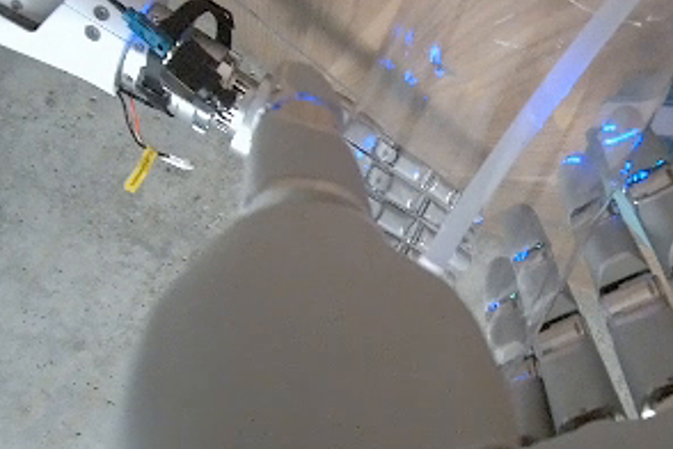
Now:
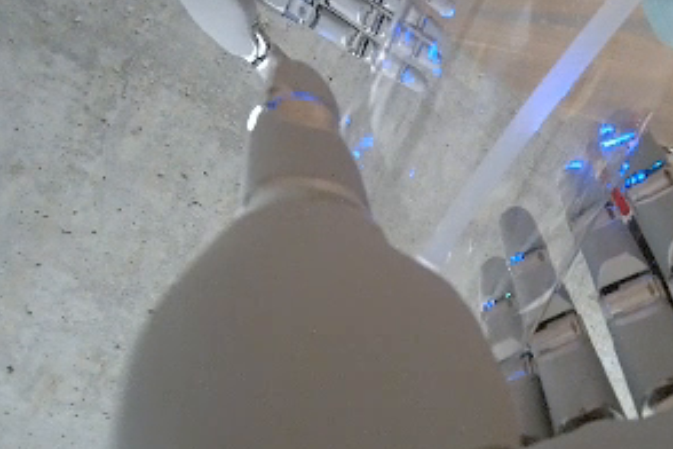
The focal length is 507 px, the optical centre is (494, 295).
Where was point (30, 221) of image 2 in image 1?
[80, 392]
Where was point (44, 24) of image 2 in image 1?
[131, 222]
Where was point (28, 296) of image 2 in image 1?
out of view
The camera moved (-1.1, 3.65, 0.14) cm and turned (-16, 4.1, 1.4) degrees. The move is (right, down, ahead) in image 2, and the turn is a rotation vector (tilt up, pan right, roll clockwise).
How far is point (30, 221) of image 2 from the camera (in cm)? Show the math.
Match in image 1: (80, 392)
Lens distortion: small, but non-square pixels can throw off triangulation
Depth: about 67.9 cm
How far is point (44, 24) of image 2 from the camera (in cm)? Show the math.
Match in image 1: (131, 222)
Lens distortion: small, but non-square pixels can throw off triangulation
Depth: about 61.1 cm
